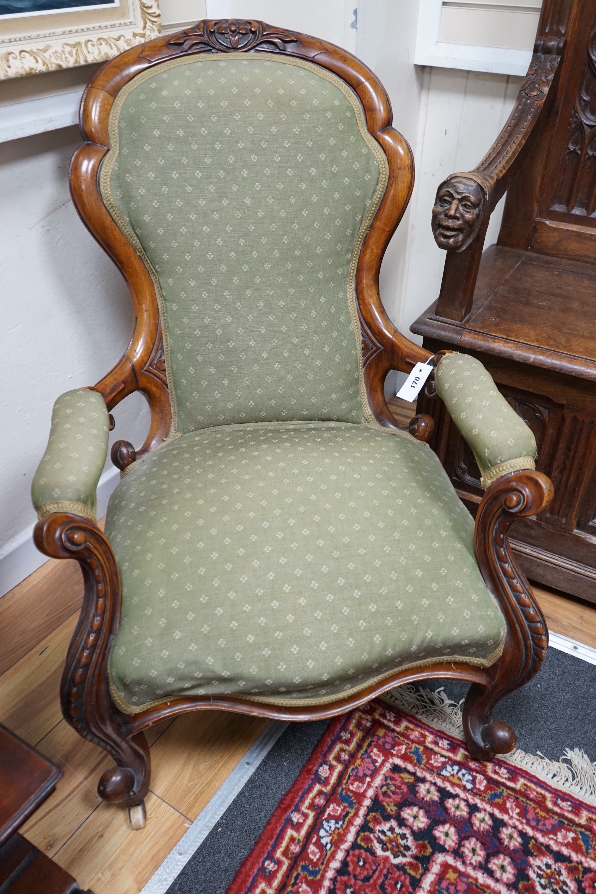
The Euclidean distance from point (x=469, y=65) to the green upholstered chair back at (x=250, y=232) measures 0.67 m.
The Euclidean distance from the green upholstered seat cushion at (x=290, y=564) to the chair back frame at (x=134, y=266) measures 0.52 m.
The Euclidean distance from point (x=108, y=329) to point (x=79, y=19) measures 0.55 m.
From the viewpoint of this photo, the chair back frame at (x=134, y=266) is 1.41 m away.
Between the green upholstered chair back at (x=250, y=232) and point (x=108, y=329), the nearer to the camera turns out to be the green upholstered chair back at (x=250, y=232).
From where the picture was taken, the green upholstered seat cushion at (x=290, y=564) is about 1.22 m away.
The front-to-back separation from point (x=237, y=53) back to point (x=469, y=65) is 0.39 m.
